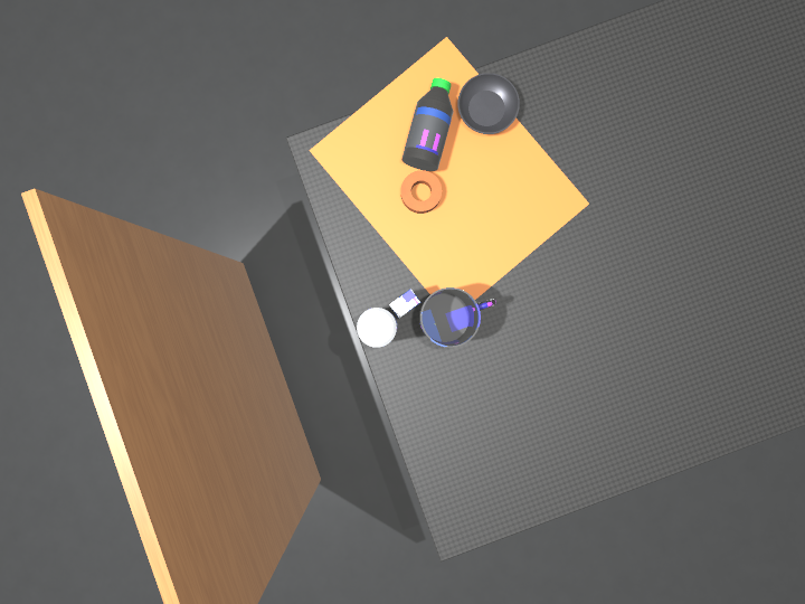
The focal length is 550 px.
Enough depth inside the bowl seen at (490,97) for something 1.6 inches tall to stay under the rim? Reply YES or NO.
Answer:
NO
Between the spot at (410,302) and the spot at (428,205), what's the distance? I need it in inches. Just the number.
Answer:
6.7
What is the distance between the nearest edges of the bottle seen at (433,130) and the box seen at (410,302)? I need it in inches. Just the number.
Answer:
7.5
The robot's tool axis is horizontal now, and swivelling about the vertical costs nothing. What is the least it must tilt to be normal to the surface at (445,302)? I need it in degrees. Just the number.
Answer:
90
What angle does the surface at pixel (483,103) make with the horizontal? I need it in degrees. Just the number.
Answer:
0
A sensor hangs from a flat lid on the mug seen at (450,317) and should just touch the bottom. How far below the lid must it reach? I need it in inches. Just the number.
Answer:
3.8
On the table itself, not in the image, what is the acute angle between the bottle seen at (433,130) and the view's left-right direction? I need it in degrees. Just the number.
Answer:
75
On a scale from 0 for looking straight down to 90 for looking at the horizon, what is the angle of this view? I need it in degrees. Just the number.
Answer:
2
